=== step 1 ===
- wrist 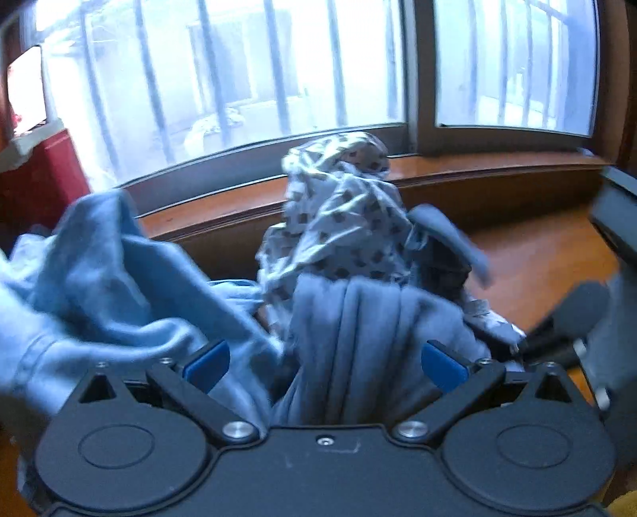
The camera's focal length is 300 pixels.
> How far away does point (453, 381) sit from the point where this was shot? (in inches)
Estimated at 4.1 inches.
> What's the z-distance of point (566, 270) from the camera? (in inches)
12.7 inches or so.
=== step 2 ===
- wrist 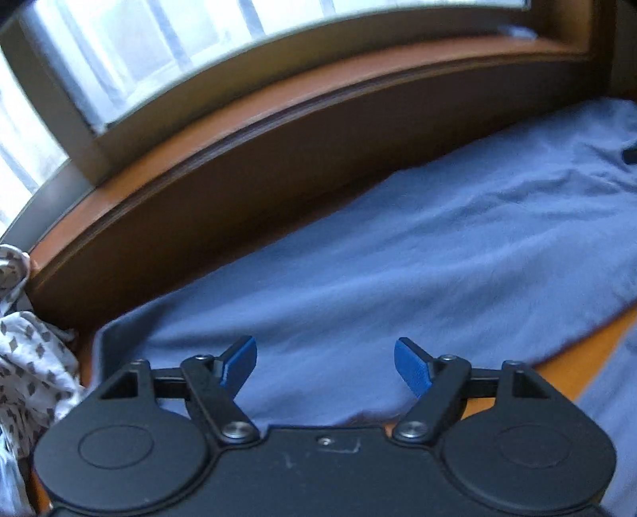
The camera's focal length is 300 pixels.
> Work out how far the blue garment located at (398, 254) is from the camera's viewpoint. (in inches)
The blue garment located at (398, 254) sits about 8.6 inches away.
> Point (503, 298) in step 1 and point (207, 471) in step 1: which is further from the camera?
Point (503, 298) in step 1, I'd say.
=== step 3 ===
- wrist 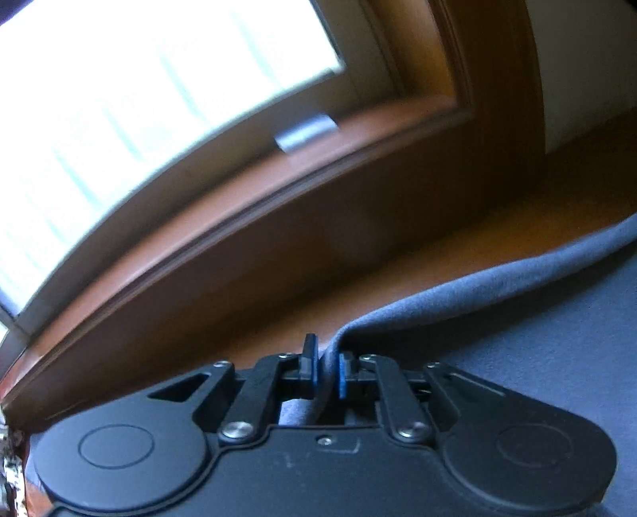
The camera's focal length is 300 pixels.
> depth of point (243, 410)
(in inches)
Its depth is about 2.6 inches.
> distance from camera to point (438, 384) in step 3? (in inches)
3.1 inches.
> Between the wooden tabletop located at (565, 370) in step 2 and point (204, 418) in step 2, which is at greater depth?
The wooden tabletop located at (565, 370) in step 2.
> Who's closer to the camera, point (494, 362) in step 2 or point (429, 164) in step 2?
The closer one is point (494, 362) in step 2.
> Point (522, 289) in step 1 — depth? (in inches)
Maybe 12.3 inches.
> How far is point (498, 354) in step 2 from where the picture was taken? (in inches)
It's about 6.4 inches away.
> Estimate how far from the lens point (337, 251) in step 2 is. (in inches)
It's about 9.3 inches away.
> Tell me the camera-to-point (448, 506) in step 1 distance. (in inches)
I'd estimate 1.5 inches.
